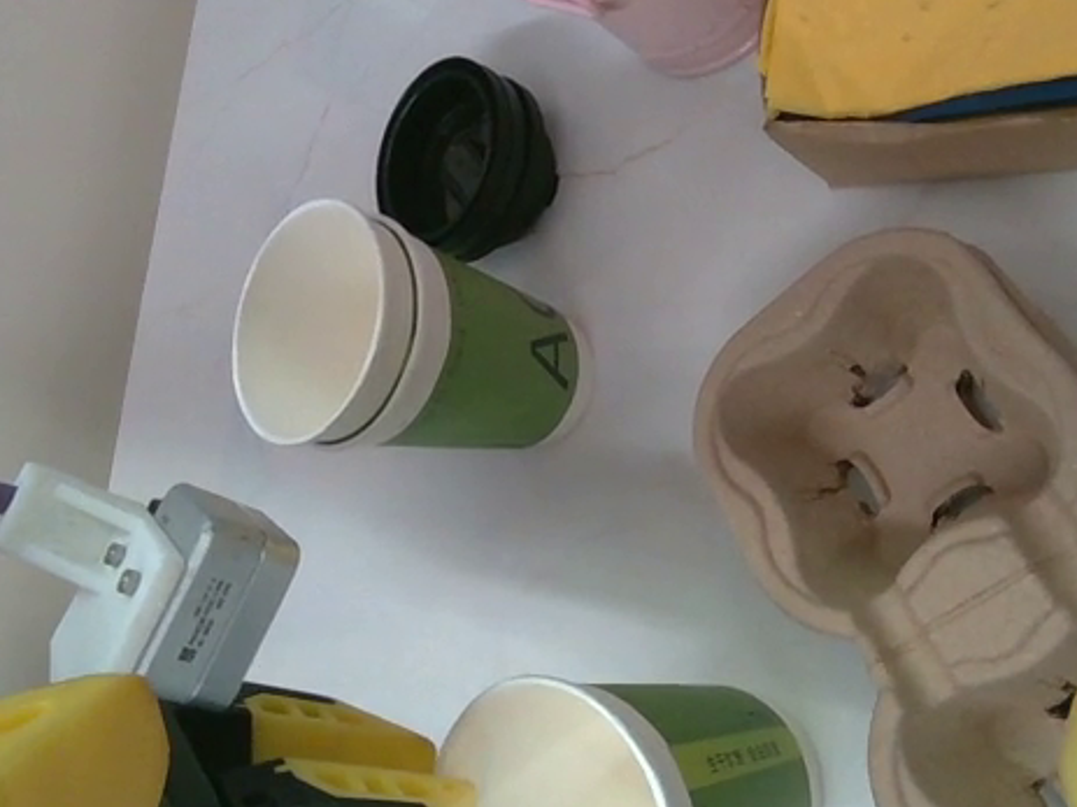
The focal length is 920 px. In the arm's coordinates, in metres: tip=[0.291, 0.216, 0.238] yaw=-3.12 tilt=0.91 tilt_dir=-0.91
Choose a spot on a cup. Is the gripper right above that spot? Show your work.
Cup: at (368, 338)
Going straight down, the gripper lands at: (1026, 652)
Error right in the picture ≈ -0.177 m
Error up in the picture ≈ 0.096 m
Picture right, in the arm's axes = (cos(yaw), sin(yaw)) = (cos(-3.12), sin(-3.12)) = (-1.000, -0.022)
Picture up, in the arm's axes = (-sin(yaw), cos(yaw)) = (0.022, -1.000)
Move = error right · picture right + error up · picture up = -0.177 · (-1.000, -0.022) + 0.096 · (0.022, -1.000) = (0.179, -0.092) m
Target = tip + move = (0.291, 0.216) + (0.179, -0.092) = (0.470, 0.124) m
Length of the move = √(0.179² + (-0.092)²) = 0.201 m
Lined up (within 0.02 m)? 0.201 ≥ 0.02, so no
